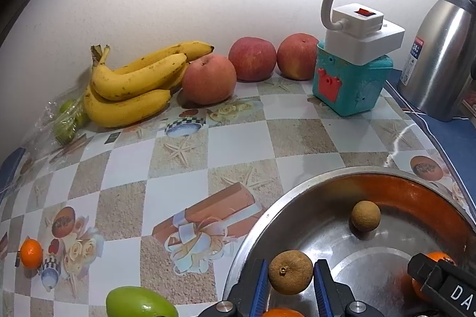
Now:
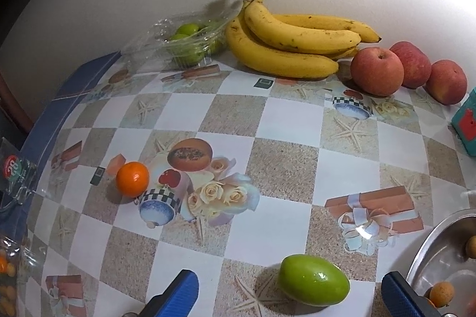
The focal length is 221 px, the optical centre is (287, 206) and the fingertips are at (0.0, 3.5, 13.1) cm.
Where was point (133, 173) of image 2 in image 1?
[28, 249]
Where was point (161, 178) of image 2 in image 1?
[49, 249]
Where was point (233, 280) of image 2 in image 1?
out of view
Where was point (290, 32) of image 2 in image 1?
[121, 81]
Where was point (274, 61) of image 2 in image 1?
[116, 114]
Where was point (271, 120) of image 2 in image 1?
[112, 170]
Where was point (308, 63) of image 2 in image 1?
[141, 103]
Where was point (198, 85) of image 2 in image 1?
[70, 158]
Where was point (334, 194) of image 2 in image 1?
[160, 219]
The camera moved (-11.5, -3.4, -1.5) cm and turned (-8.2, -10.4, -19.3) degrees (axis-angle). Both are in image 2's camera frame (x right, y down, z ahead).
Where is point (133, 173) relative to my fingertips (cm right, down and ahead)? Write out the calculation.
In image 1: (28, 249)
Lens distortion: too large to triangulate
Depth ≈ 16.7 cm
Right of the camera ≈ -14.3 cm
Down from the camera ≈ -3.1 cm
Offset = (right, down, depth) - fingertips = (-14.3, -3.1, 16.7) - (0.0, 3.5, 13.1) = (-14.3, -6.6, 3.6) cm
Between the fingers? no
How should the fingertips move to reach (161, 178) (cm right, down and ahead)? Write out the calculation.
In image 1: (49, 249)
Lens distortion: too large to triangulate
Depth ≈ 19.7 cm
Right of the camera ≈ -12.8 cm
Down from the camera ≈ -2.8 cm
Offset = (right, down, depth) - fingertips = (-12.8, -2.8, 19.7) - (0.0, 3.5, 13.1) = (-12.8, -6.3, 6.6) cm
Between the fingers? no
